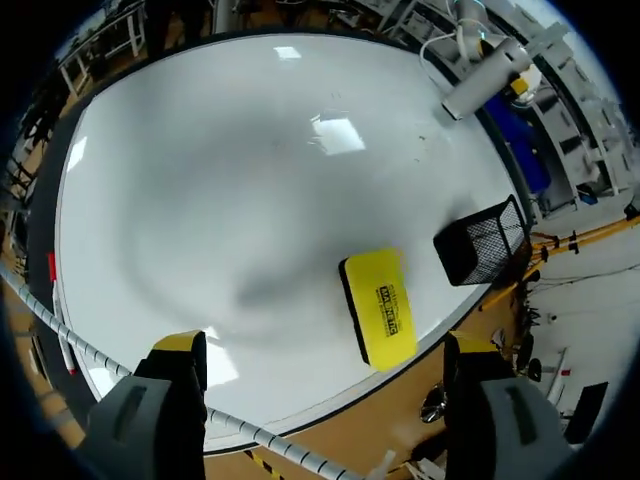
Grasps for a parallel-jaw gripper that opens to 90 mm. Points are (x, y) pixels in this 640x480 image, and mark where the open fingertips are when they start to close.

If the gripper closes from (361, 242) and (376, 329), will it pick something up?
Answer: No

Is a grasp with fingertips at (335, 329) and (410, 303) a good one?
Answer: Yes

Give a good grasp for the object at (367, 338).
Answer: [[332, 327], [409, 291]]

